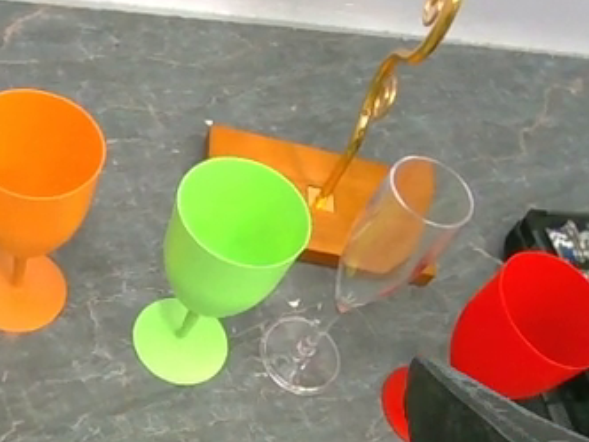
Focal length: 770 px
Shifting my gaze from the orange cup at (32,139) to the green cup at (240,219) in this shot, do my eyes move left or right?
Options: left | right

right

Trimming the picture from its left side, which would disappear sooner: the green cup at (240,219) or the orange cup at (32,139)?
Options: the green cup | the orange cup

the orange cup

